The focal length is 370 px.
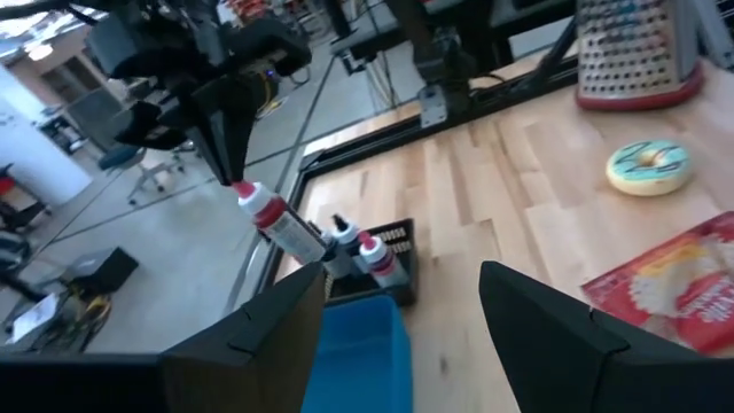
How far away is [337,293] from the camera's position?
0.53 meters

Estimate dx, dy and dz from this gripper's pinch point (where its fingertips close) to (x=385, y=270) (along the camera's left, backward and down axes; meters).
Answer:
(-0.008, -0.323, 0.050)

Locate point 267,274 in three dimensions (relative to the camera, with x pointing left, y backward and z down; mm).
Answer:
(171, -619, 107)

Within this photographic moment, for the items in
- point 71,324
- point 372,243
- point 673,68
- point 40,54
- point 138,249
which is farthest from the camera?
point 40,54

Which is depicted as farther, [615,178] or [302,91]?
[302,91]

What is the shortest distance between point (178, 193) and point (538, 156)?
395.7cm

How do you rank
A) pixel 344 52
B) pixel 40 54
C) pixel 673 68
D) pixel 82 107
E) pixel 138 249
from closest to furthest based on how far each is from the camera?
pixel 673 68 → pixel 344 52 → pixel 138 249 → pixel 82 107 → pixel 40 54

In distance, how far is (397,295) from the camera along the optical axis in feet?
1.48

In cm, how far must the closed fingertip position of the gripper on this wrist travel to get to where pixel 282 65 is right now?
26.4

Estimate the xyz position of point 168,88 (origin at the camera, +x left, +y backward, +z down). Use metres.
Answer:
(0.167, -0.305, -0.101)

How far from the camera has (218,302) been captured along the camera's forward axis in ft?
7.01

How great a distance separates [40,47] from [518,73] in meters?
6.06

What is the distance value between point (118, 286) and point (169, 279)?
561 mm

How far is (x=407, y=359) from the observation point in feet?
1.28

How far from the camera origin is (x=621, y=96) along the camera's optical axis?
1.766 ft

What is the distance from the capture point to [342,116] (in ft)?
11.46

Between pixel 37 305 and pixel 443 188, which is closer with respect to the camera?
pixel 443 188

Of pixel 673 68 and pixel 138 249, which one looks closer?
pixel 673 68

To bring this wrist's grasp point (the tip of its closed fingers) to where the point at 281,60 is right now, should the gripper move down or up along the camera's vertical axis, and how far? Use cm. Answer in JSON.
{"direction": "up", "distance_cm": 14.3}

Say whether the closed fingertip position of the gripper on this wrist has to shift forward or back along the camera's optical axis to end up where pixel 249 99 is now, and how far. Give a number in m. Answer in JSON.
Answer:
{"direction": "forward", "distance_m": 0.206}

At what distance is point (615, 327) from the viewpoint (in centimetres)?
6.7

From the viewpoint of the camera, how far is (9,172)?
14.562 ft

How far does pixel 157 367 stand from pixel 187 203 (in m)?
3.90

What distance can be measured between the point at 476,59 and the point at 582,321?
41.37 inches

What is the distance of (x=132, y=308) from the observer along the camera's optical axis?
8.261 feet

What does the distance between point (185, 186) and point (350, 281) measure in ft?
12.86

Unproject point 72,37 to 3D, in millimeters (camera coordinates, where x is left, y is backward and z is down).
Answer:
(3798, -4694, -2212)
